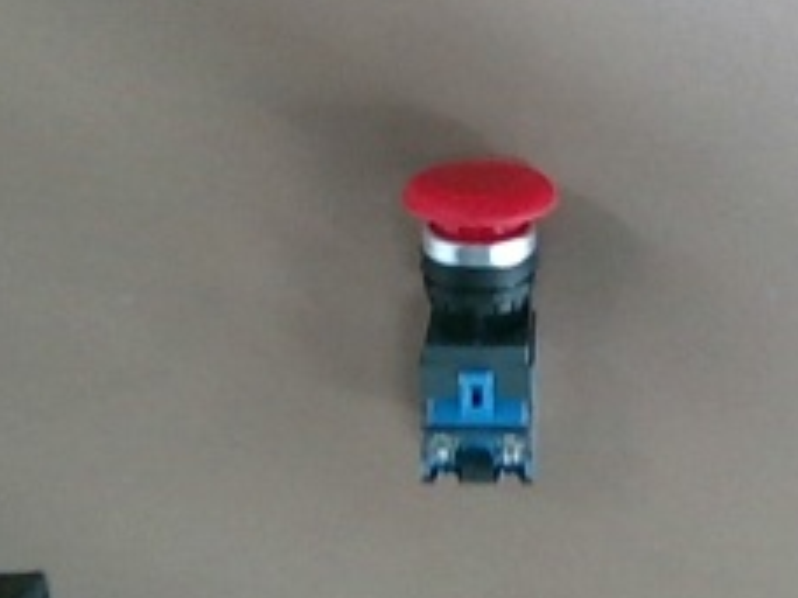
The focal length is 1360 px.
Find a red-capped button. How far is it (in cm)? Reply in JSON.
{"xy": [467, 197], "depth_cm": 33.5}
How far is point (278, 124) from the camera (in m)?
0.359
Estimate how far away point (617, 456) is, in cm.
37.8
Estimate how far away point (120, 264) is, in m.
0.367
